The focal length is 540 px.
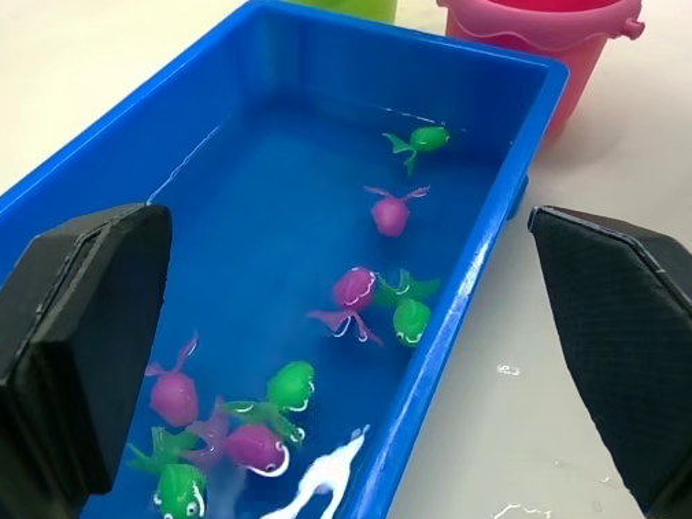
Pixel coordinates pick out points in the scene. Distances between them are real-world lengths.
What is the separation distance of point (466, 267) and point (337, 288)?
7.4cm

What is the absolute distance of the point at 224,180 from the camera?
0.32m

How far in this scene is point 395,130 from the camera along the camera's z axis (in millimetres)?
342

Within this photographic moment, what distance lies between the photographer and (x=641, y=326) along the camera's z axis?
2.79 inches

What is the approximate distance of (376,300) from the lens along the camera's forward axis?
0.26 meters

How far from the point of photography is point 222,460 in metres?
0.21

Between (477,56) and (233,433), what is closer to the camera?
(233,433)

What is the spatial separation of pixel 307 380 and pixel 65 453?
0.17 m

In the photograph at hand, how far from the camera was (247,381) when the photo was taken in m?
0.23

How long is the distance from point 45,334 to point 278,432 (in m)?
0.17

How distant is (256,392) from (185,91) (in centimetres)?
17.4

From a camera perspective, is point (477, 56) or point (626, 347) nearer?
point (626, 347)

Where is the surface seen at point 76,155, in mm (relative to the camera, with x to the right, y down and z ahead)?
(-126, -49, 241)

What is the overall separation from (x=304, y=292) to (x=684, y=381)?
0.21 m

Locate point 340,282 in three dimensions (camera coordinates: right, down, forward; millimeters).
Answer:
(-4, 10, 256)

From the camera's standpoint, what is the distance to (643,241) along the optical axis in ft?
0.24

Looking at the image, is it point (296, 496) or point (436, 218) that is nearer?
point (296, 496)

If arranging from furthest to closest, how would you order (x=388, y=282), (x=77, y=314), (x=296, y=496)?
(x=388, y=282) → (x=296, y=496) → (x=77, y=314)

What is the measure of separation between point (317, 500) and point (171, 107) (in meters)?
0.21

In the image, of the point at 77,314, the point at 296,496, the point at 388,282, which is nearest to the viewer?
the point at 77,314

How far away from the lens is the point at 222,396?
0.23 metres

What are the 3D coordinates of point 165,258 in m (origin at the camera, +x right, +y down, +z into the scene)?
(-0.032, 0.000, 0.094)

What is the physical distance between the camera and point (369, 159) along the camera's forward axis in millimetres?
336
